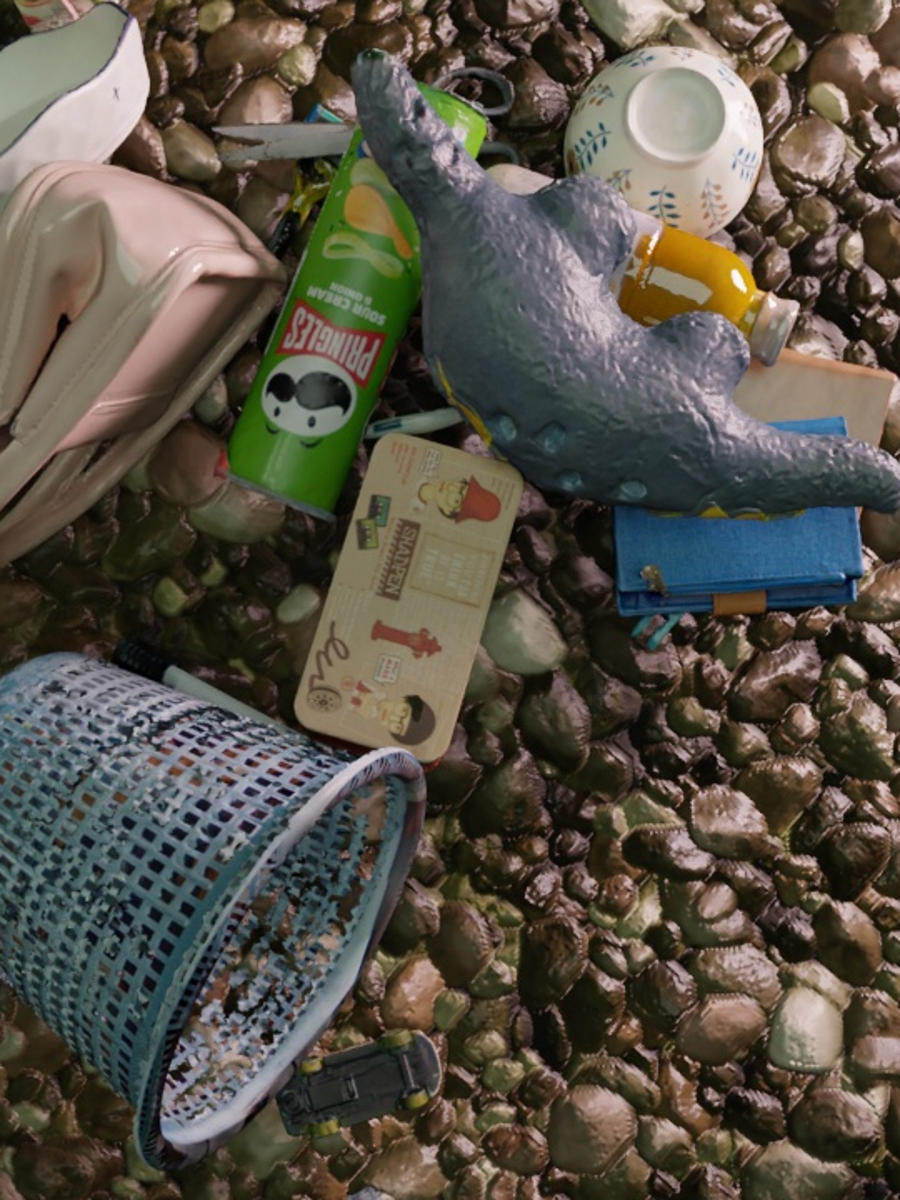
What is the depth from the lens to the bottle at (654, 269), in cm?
84.1
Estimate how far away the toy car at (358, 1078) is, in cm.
83.3
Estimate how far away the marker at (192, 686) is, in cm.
85.8
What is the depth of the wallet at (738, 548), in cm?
84.0
